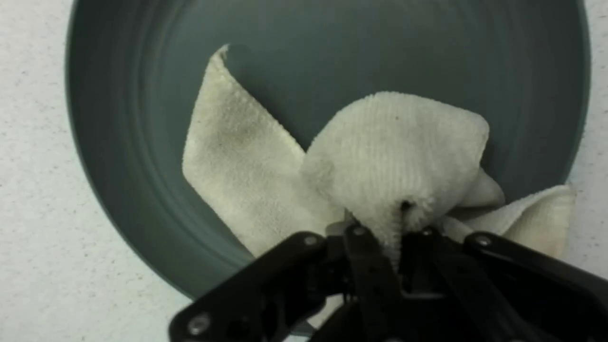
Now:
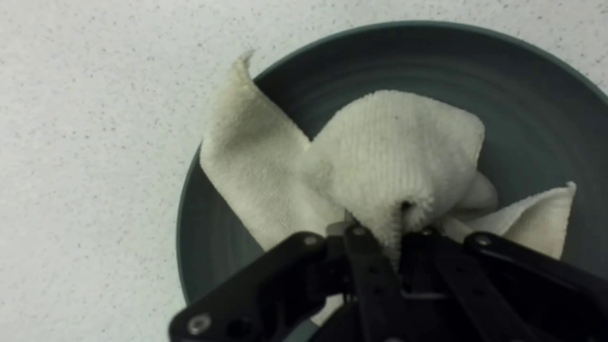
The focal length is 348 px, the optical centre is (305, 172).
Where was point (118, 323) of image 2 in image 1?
[16, 178]
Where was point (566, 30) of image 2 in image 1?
out of view
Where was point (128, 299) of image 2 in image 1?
[27, 152]
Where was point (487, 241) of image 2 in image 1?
on the gripper
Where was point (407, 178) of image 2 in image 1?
moved
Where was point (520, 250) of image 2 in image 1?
on the gripper
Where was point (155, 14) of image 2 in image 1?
out of view
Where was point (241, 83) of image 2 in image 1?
moved
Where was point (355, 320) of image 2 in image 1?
on the gripper
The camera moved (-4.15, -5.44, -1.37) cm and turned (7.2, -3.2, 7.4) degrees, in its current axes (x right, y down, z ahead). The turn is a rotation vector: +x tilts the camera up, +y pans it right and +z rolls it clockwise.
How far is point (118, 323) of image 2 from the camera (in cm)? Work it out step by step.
Same point in image 1: (16, 178)
Lens distortion: small
Without the rotation = (16, 178) rotated by (-7.2, 3.2, -7.4) degrees = (49, 256)
Parallax in x = 49 - 118 = -69 px
Pixels from centre = 49 - 305 = -256 px
Depth = (focal length * move right - pixels from centre * move ahead) / parallax = (348 * (-4.15) - (-256) * (-1.37)) / (-69) = (-1444.2 - 350.72) / (-69) = -1794.92 / (-69) = 26.0 cm
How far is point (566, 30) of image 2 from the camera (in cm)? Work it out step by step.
Same point in image 1: out of view, so can't triangulate
Depth ~ 18.7 cm
